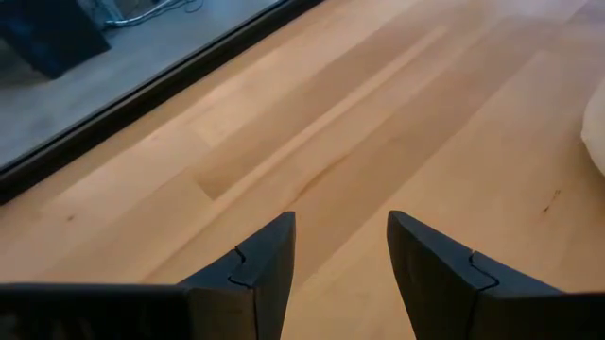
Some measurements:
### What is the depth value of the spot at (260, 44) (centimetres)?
35.3 centimetres.

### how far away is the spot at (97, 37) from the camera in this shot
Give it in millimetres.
2232 millimetres.

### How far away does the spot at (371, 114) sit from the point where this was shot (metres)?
0.261 metres.

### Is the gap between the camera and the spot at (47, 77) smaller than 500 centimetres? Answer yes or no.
Yes.

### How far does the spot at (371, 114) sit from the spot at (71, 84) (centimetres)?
250.0 centimetres.

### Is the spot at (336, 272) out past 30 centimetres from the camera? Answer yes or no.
No.

